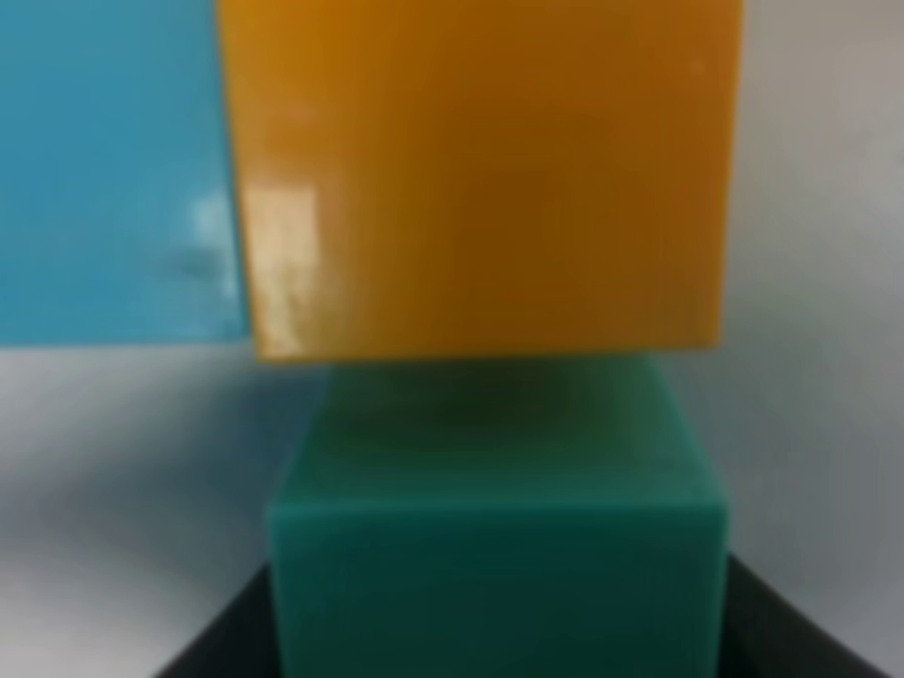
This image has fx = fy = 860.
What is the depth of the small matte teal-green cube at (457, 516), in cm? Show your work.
Real span: about 3.9 cm
Edges: (270, 516), (726, 516)
Apparent span = 726 - 270 = 456 px
Distance = focal length * real span / apparent span = 860 * 3.9 / 456 = 7.4 cm
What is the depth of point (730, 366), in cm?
10.9
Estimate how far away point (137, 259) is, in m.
0.070
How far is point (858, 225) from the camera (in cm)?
10.5
